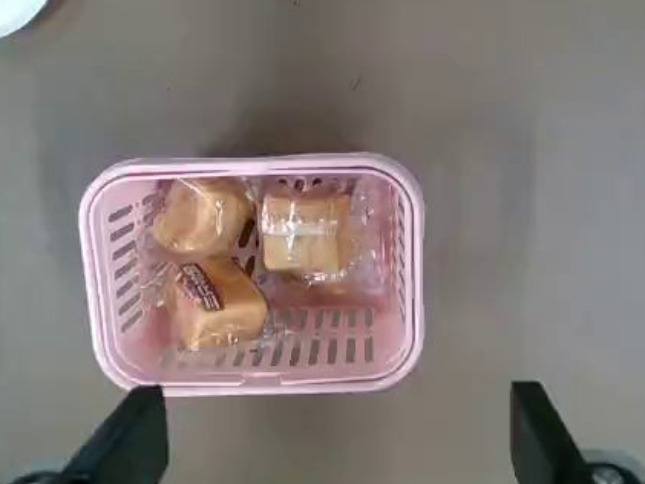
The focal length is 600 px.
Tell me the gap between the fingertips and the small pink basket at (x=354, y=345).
0.42 meters
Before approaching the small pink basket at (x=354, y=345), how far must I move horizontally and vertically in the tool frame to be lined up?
0.01 meters to the left; 0.15 meters down
